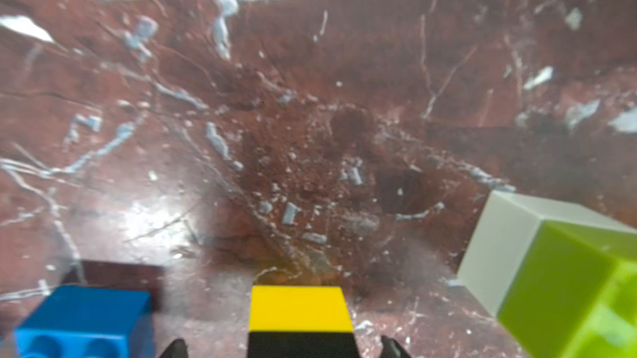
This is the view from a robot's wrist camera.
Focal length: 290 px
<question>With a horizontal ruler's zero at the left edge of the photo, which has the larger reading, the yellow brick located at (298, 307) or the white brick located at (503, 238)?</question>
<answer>The white brick</answer>
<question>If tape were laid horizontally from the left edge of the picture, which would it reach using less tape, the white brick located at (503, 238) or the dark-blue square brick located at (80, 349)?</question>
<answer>The dark-blue square brick</answer>
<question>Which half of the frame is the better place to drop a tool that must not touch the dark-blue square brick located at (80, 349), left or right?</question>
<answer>Right</answer>
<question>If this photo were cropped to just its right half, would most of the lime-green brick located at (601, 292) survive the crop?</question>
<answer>Yes</answer>
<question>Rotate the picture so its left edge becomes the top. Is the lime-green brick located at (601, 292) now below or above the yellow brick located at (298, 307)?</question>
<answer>Below</answer>
